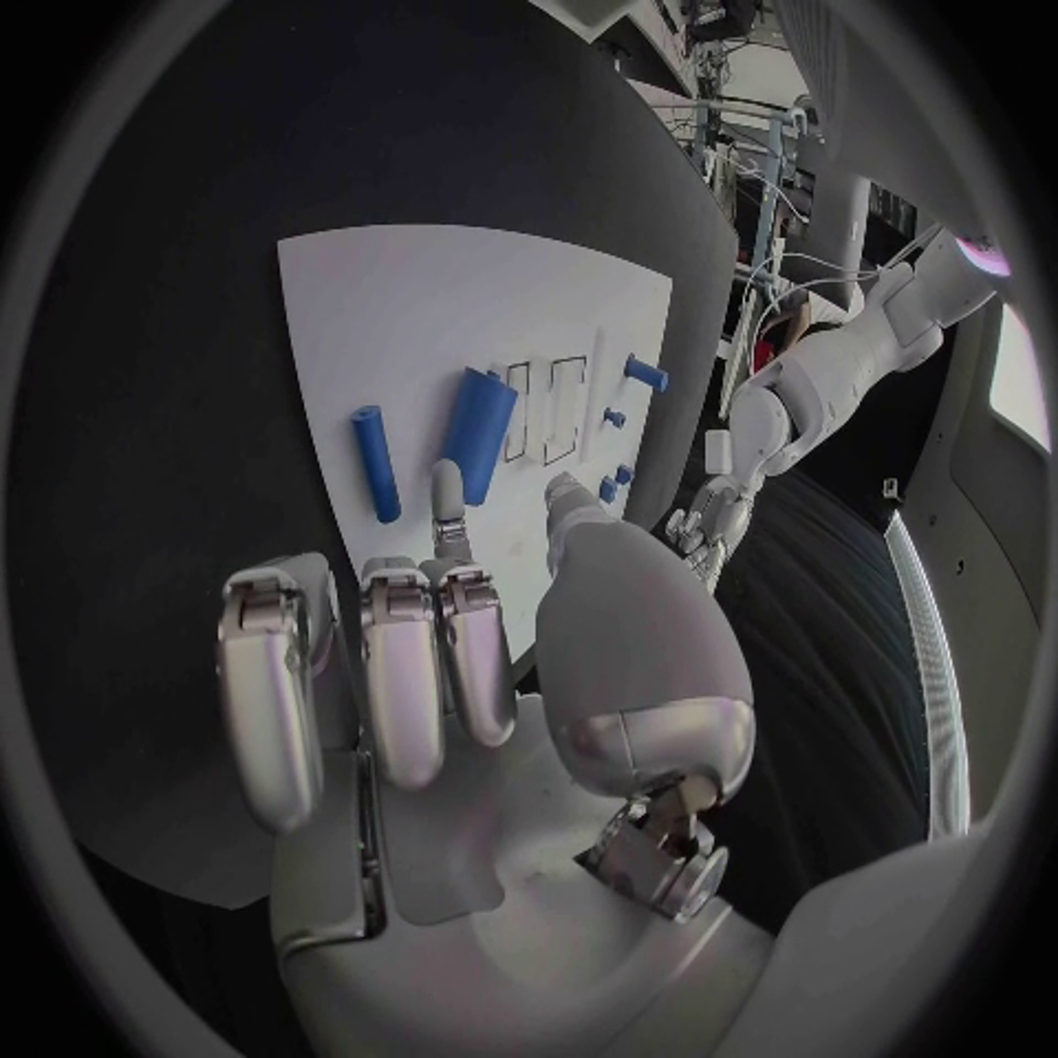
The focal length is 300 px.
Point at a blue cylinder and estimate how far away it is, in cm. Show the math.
Position in the image: (479, 424)
Endpoints: (449, 429), (502, 445)
Apparent size = sqrt((502 - 449)^2 + (445 - 429)^2) = 55 px
True size: about 3.0 cm
Depth = focal length * true size / apparent size = 300 * 3.0 / 55 = 16.4 cm
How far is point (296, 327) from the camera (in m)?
0.10
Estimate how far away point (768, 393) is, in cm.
28.9
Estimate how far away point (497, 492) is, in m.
0.23
